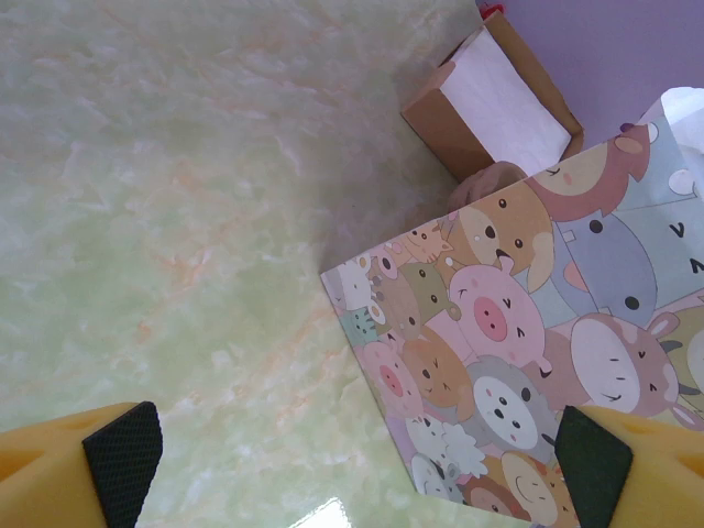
To get my fingers lined up with the cartoon-printed bag at (528, 374), which way and how far do I move sideways (centimetres)? A rough figure will do. Answer in JSON. Count right as positive.
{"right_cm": 9}

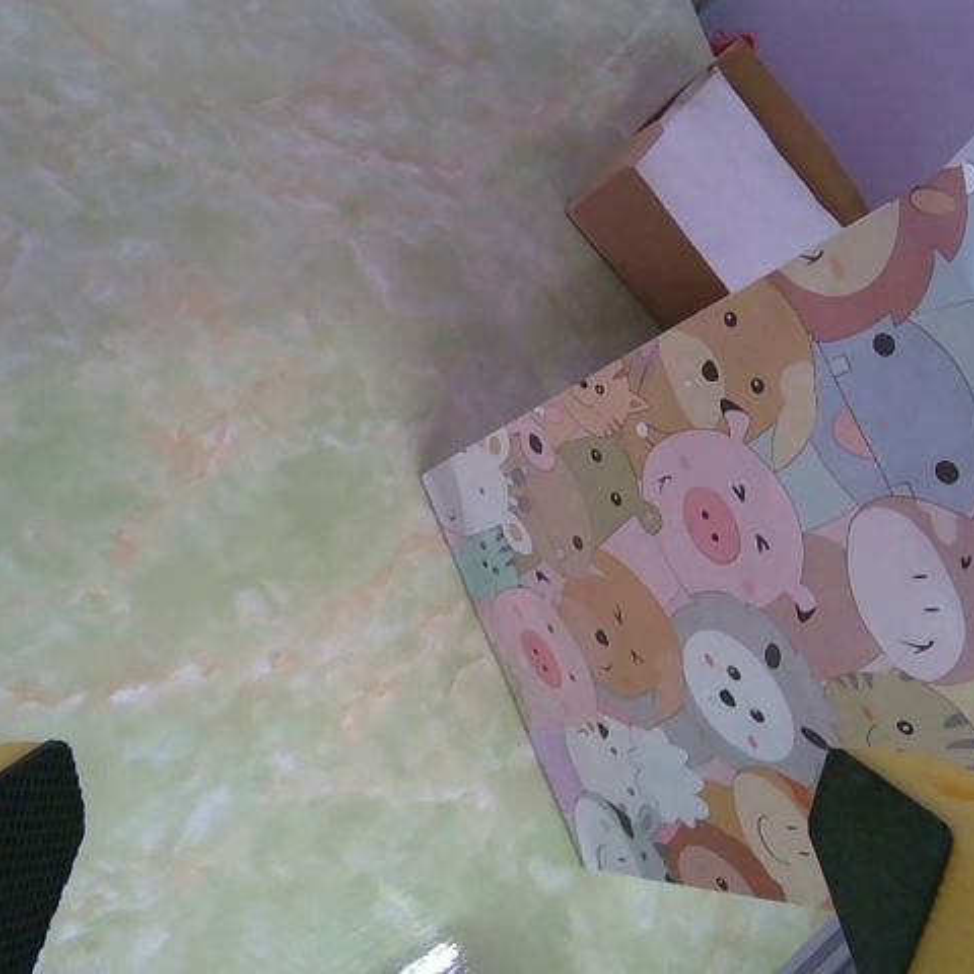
To get my fingers lined up with the cartoon bag at (759, 609), which way and how far do I move sideways (centimetres)? A rough figure will do. Answer in JSON. Count right as positive.
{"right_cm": 10}

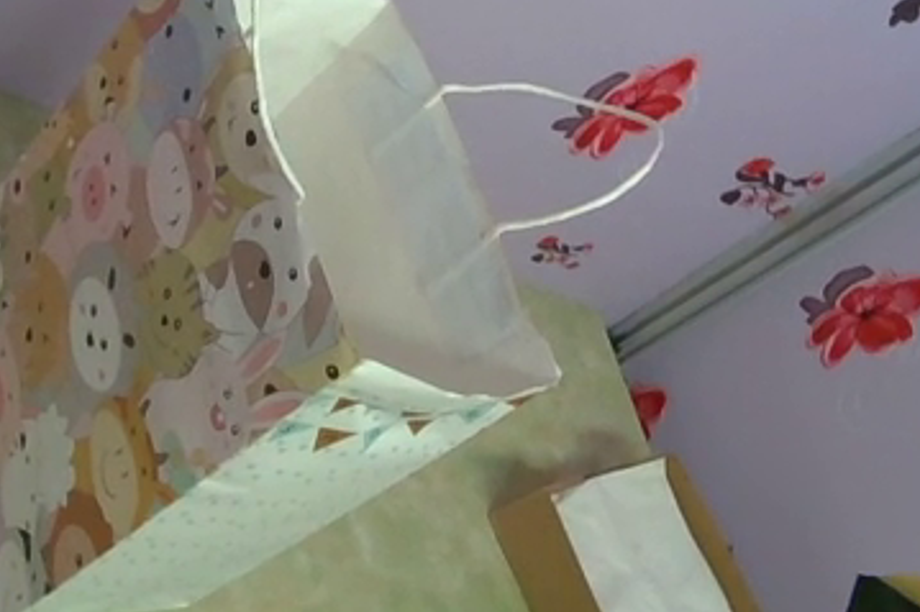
To get my fingers lined up with the paper bag at (211, 321), which way and how far do I move sideways (centimetres)? A rough figure will do. Answer in JSON. Use signs: + is right.
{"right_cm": -5}

